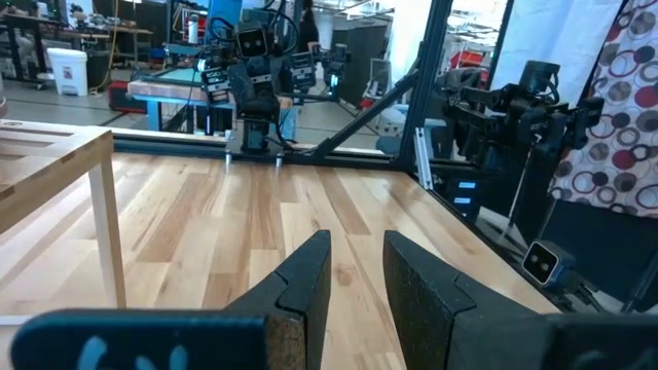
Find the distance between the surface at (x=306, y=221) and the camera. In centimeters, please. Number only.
51.7

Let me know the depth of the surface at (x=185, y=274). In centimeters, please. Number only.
36.1

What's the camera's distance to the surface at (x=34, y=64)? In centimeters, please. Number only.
436.1

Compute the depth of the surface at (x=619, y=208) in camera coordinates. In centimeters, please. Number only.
181.0

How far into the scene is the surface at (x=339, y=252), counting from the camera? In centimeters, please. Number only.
44.8

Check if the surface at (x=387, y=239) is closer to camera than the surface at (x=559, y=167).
Yes

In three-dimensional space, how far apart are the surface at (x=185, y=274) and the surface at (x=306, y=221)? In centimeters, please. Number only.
20.2

